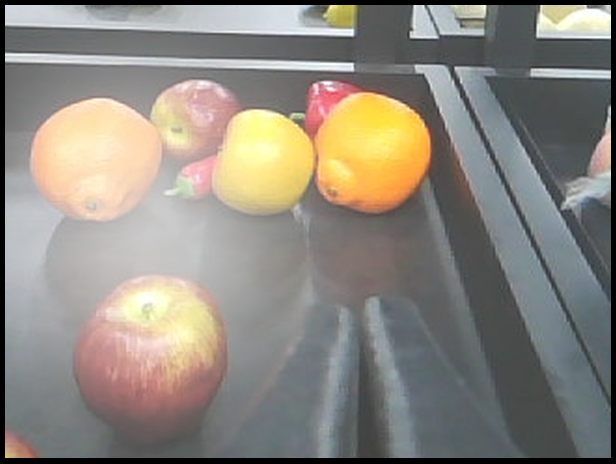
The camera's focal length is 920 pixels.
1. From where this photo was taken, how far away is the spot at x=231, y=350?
584mm
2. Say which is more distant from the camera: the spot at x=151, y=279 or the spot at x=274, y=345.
The spot at x=274, y=345
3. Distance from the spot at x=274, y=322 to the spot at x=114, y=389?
161mm
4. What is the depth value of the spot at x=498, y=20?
852mm
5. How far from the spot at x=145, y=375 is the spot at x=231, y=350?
126mm
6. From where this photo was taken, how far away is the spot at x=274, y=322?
610mm
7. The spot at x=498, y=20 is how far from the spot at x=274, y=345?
427mm
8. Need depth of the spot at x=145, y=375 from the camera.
463mm
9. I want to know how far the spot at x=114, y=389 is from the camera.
467mm
